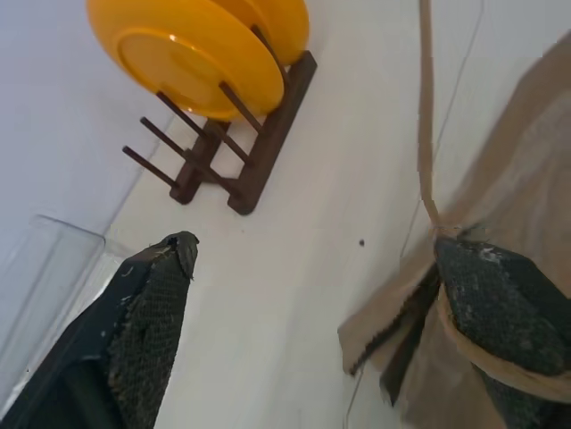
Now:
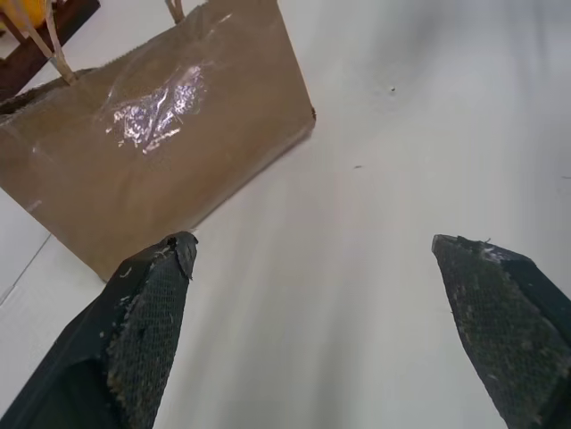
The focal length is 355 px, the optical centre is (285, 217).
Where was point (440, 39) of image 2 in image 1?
out of view
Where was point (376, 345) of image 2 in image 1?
out of view
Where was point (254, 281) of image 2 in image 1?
out of view
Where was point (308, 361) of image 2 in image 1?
out of view
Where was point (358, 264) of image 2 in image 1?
out of view
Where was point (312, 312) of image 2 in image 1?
out of view
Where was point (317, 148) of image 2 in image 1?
out of view
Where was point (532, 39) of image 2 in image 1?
out of view
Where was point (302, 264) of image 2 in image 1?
out of view
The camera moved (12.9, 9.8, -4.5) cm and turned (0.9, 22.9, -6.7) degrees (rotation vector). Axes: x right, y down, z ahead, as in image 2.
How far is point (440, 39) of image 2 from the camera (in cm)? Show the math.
Match in image 1: out of view, so can't triangulate
Estimated depth ≈ 34.6 cm
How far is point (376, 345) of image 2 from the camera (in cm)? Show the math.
Match in image 1: out of view, so can't triangulate
Estimated depth ≈ 21.5 cm
